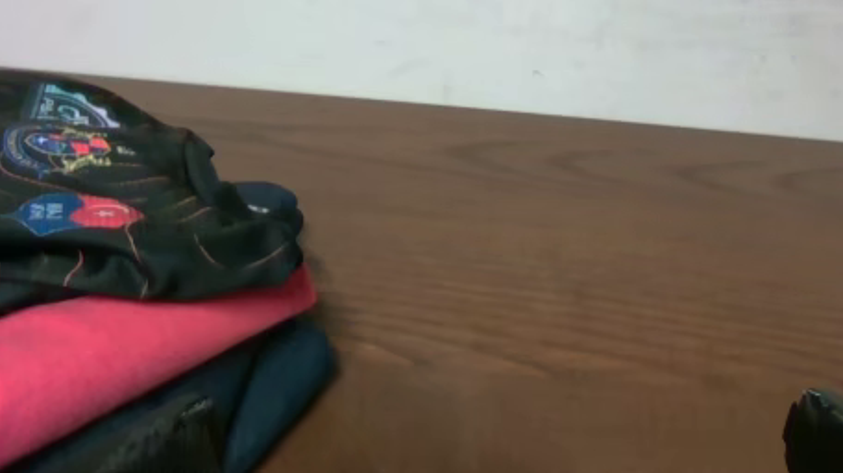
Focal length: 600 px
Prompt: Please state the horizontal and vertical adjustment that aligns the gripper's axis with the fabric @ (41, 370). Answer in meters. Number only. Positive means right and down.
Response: -0.141, 0.050

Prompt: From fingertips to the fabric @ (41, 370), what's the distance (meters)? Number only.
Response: 0.165

